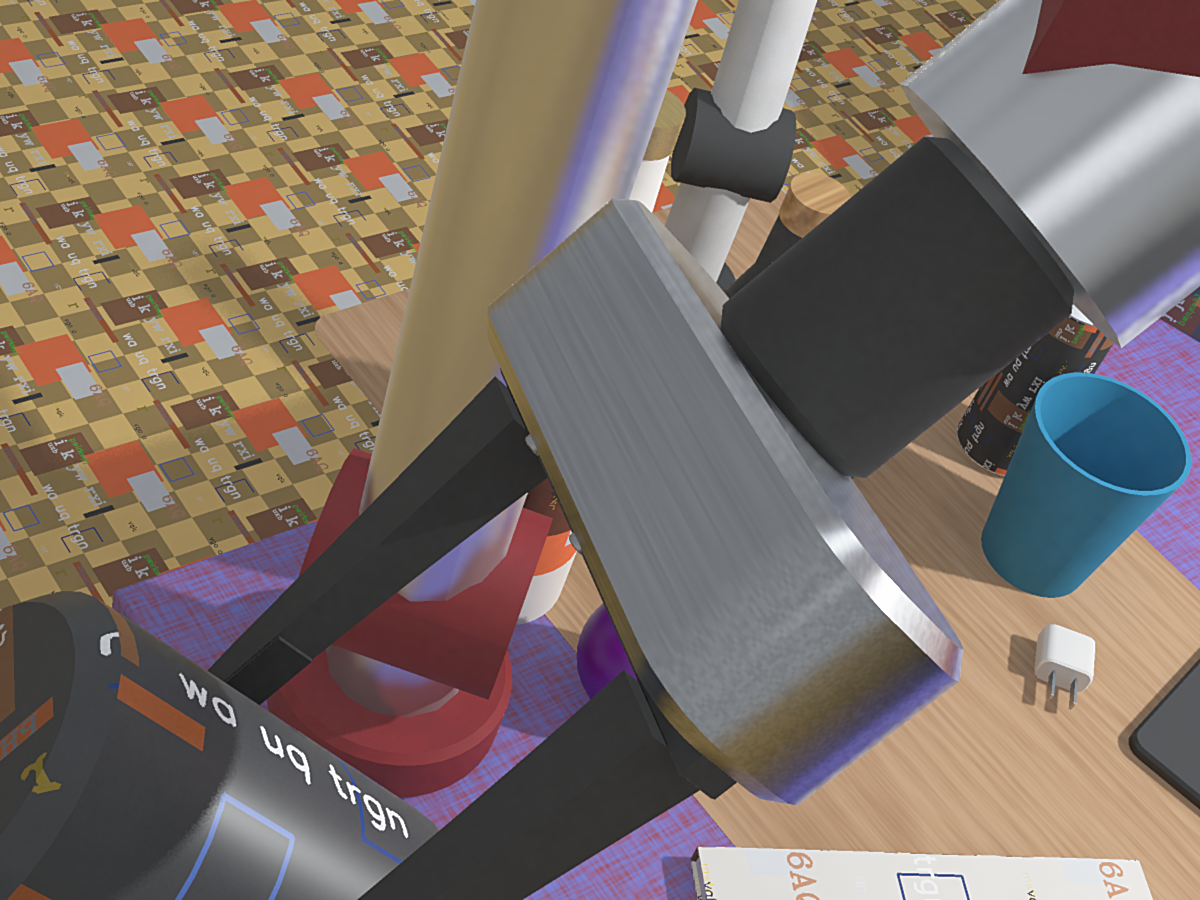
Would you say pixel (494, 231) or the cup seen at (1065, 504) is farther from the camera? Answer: The cup seen at (1065, 504).
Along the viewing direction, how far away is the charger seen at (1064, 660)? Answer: Around 995 millimetres.
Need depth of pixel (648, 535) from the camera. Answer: Around 329 millimetres.
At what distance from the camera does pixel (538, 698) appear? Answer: Around 911 millimetres.
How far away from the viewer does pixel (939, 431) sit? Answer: Around 1127 millimetres.
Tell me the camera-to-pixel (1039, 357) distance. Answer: Around 1046 millimetres.
